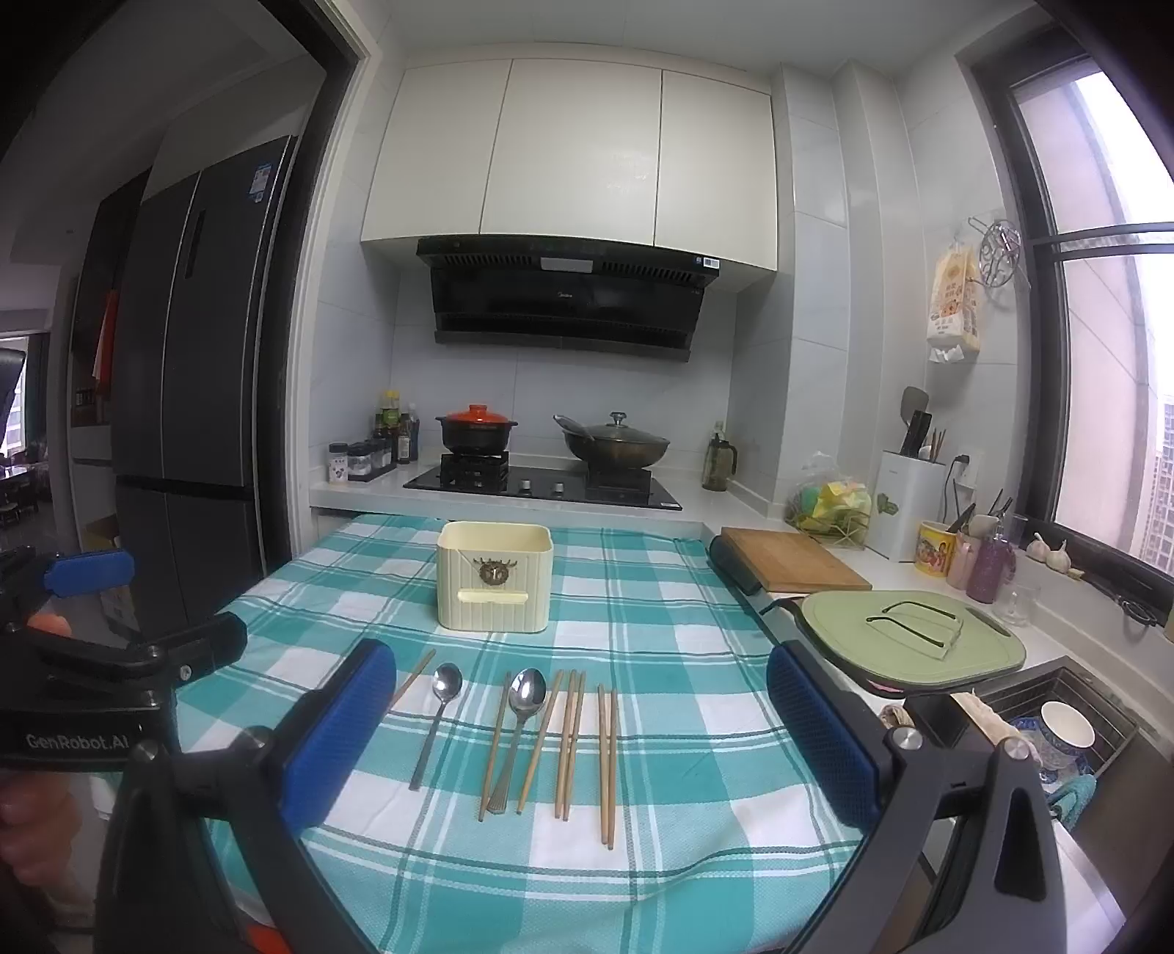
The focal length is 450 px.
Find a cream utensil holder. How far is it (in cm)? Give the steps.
Location: (495, 571)
Edge pixels: (437, 575), (551, 579)
Size in the image = √((551 − 437)² + (579 − 575)²) = 114 px
Actual size ≈ 15.3 cm
Depth = focal length × actual size ÷ size in the image = 450 × 15.3 ÷ 114 = 60.4 cm
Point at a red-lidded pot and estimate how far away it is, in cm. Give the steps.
Location: (467, 432)
Edge pixels: (442, 427), (509, 431)
Size in the image = √((509 − 442)² + (431 − 427)²) = 67 px
Actual size ≈ 19.9 cm
Depth = focal length × actual size ÷ size in the image = 450 × 19.9 ÷ 67 = 133.7 cm
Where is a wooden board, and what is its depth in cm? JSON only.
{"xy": [784, 561], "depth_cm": 75.4}
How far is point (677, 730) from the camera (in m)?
0.432
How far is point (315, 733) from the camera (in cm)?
7.2
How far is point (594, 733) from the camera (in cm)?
42.4
